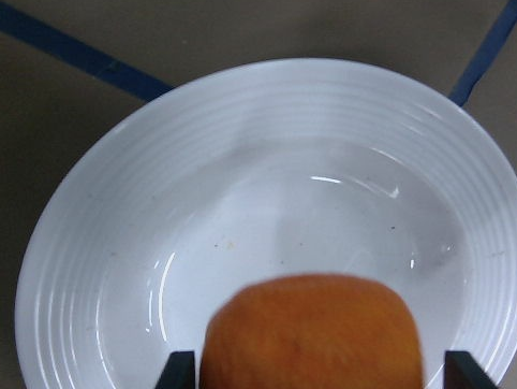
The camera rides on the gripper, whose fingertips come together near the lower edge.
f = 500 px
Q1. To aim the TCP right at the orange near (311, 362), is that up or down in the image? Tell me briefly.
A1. Up from the camera's view.

